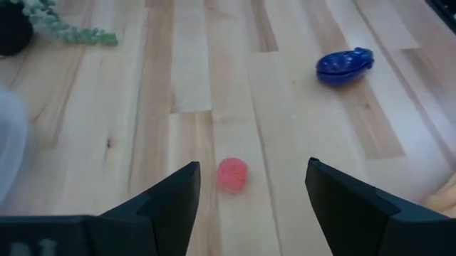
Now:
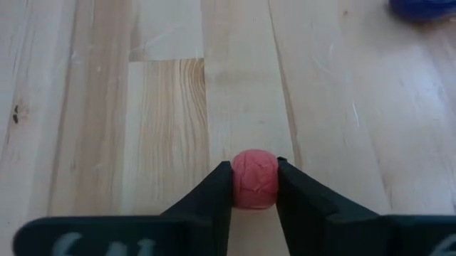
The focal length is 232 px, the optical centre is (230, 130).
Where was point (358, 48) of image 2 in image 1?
[300, 102]
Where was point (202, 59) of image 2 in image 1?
[211, 110]
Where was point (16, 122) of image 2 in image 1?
[109, 147]
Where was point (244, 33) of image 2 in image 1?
[235, 95]
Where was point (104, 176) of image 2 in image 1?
[157, 174]
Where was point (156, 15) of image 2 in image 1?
[184, 87]
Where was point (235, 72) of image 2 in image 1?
[229, 117]
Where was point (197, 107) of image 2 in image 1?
[208, 137]
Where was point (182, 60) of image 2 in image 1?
[200, 111]
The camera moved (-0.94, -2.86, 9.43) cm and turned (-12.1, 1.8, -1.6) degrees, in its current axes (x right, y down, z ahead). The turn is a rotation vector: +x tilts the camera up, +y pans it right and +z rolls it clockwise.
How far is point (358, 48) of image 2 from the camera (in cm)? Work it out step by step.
Match in image 1: (300, 102)
Lens distortion: small
Corrected for the turn = (300, 102) rotated by (12.1, -1.8, 1.6) degrees = (297, 53)
Shift in x = 297 − 358 = -61 px
Pixels from centre = 297 − 230 = 67 px
Depth = (focal length × move right − pixels from centre × move ahead) / shift = (232 × (-0.94) − 67 × 9.43) / (-61) = (-218.08 − 631.81) / (-61) = -849.89 / (-61) = 13.9 cm
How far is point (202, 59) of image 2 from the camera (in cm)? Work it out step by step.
Match in image 1: (211, 110)
Lens distortion: small
Corrected for the turn = (211, 110) rotated by (12.1, -1.8, 1.6) degrees = (204, 58)
Shift in x = 204 − 202 = 2 px, too small to triangulate
Depth ≈ 13.5 cm
